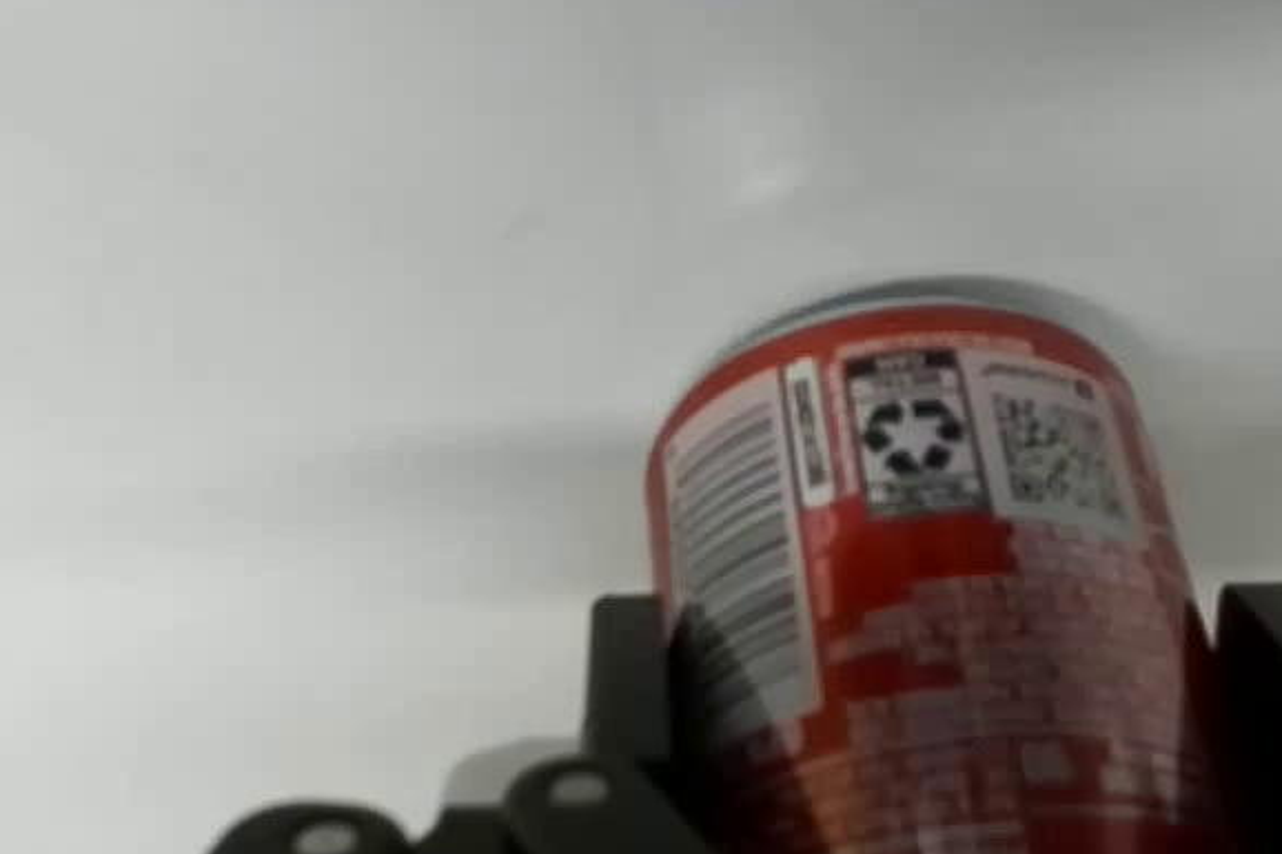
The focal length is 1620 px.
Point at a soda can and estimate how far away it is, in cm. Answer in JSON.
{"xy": [943, 611], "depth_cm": 14.5}
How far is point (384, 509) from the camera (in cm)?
19.6
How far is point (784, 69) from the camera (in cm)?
15.1
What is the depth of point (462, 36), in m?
0.146
